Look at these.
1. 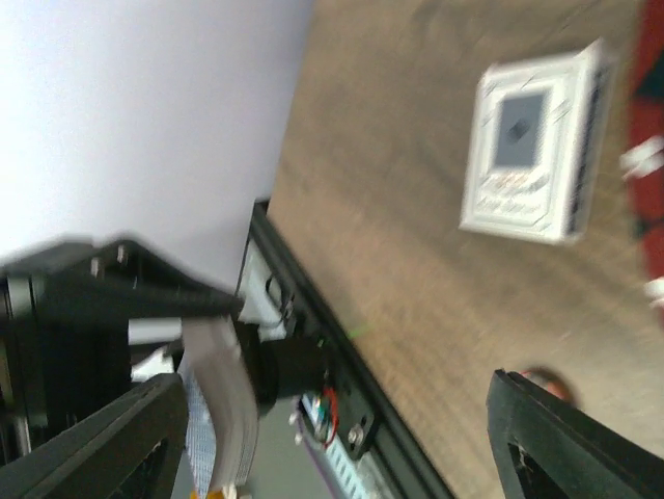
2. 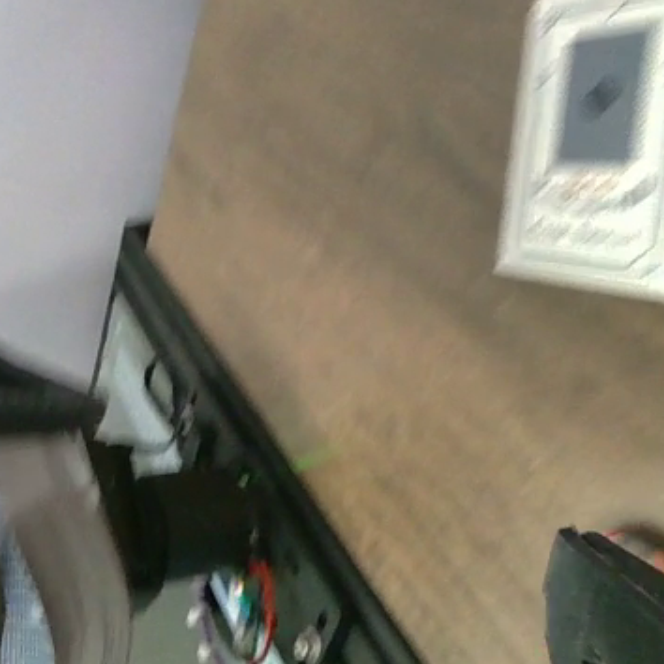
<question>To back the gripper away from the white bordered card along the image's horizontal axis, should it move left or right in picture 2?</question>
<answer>Left.</answer>
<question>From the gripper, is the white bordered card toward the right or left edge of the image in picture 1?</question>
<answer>Right.</answer>
